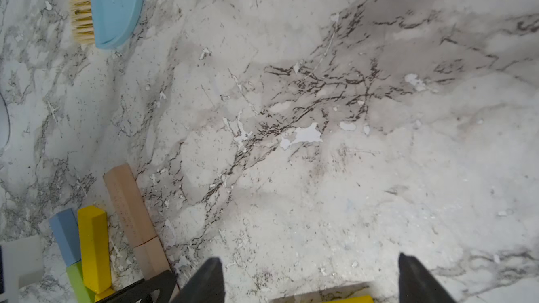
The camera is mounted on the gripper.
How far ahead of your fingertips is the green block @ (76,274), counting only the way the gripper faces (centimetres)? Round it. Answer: Roughly 15 centimetres ahead of the tips.
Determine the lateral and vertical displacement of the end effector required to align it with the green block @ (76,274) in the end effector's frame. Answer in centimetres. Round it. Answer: Aligning the claw with the green block @ (76,274) in gripper coordinates takes 28 centimetres left and 21 centimetres down.
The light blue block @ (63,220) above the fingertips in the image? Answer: Yes.
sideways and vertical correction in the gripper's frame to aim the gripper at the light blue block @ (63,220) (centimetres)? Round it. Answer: It's 29 centimetres left and 16 centimetres down in the gripper's frame.
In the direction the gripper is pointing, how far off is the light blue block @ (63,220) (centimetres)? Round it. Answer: Around 18 centimetres forward.
